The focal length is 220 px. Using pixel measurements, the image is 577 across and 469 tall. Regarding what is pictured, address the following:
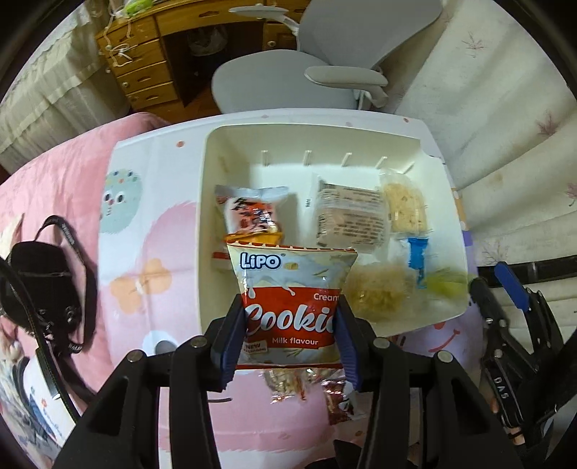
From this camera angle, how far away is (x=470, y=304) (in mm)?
305

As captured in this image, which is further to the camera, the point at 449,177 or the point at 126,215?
the point at 449,177

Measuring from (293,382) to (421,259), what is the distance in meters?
0.24

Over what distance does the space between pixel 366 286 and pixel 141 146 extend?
425 millimetres

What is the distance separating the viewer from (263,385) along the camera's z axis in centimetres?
25.3

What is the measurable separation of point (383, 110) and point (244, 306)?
2.390 feet

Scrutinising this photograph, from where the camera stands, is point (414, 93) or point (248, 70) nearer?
point (414, 93)

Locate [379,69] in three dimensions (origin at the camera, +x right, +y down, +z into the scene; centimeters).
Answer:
(28.1, -53.6, 47.9)

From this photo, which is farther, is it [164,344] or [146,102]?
[146,102]

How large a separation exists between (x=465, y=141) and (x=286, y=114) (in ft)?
1.24

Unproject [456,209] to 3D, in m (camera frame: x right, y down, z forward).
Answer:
(0.226, -0.047, 0.233)

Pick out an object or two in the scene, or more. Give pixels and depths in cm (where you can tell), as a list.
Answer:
- black bag (40, 281)
- pink cartoon cloth (144, 252): 27.5 cm
- white bin (231, 144): 25.6 cm

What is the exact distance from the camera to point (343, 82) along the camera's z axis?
1.193 feet

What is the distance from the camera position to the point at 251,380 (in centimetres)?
25.3

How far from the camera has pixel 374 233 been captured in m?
0.26

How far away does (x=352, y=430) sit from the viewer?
0.24 m

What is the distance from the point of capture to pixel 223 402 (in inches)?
9.51

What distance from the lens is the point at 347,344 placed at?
8.1 cm
